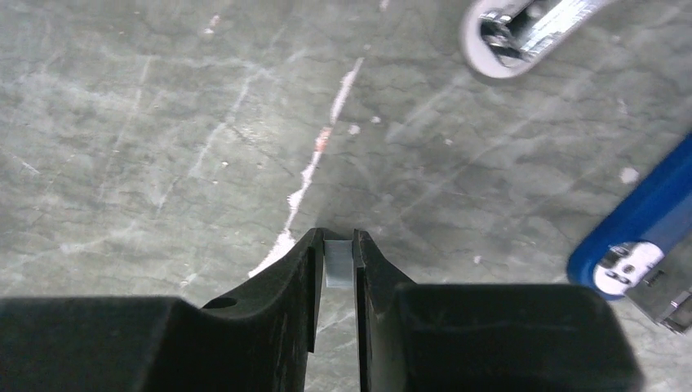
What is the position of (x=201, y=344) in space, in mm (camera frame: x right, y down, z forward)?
(-17, 17, 39)

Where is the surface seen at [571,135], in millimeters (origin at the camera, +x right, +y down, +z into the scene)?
(83, -23, 134)

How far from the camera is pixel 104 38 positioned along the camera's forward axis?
4.64 inches

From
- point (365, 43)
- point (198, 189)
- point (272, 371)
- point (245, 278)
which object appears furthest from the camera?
point (245, 278)

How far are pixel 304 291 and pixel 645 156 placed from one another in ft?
0.462

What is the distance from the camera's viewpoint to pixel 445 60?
122 mm

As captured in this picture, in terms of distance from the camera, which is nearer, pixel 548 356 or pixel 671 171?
pixel 548 356

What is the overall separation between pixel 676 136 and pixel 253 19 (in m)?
0.162

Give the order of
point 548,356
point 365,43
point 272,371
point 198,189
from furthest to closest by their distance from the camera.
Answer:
point 198,189 > point 365,43 > point 272,371 > point 548,356

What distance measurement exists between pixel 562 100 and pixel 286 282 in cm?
11.5

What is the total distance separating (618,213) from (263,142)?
14.8cm

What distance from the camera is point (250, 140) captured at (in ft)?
0.440

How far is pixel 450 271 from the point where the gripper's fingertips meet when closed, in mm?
55

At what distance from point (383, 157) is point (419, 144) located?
0.014 meters

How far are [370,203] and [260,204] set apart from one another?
0.149 ft

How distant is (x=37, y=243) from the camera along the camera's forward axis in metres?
0.155

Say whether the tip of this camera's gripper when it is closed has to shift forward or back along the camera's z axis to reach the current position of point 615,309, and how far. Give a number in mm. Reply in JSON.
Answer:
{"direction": "forward", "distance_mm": 24}

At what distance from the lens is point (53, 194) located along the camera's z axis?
5.67 inches

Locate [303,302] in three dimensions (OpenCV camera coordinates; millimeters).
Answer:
(-13, 29, 96)

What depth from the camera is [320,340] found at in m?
0.182

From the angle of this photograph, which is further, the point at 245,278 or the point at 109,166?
the point at 245,278

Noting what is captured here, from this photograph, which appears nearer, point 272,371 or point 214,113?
point 272,371

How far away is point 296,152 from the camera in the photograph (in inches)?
5.37

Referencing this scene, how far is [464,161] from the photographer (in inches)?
5.45

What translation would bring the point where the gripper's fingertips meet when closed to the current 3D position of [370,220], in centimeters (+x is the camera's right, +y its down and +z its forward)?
(1.4, -0.8, 0.1)

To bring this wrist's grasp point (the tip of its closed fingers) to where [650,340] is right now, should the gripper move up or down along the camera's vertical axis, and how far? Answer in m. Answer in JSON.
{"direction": "down", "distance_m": 0.058}

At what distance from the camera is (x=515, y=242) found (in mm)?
155
